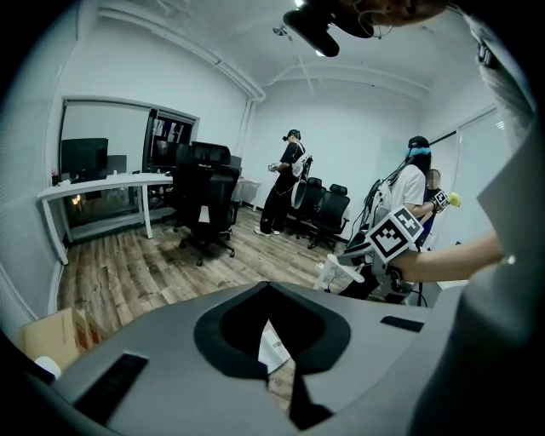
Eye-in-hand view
Operator: how much further is the spot at <268, 256> than the spot at <162, 255> from the cam
Give it in m. Number only.
Robot: 0.50
Operator: How big is the depth gap between the spot at <207, 249> and the spot at <215, 186>? Give it in m. Number only.
Robot: 0.47
Operator: Distance from camera to the spot at <279, 99>: does it exceed 5 m?
Robot: no
Operator: Give the depth of the spot at <243, 219> relative to the camera. Give it in m. Number only.
Robot: 2.62
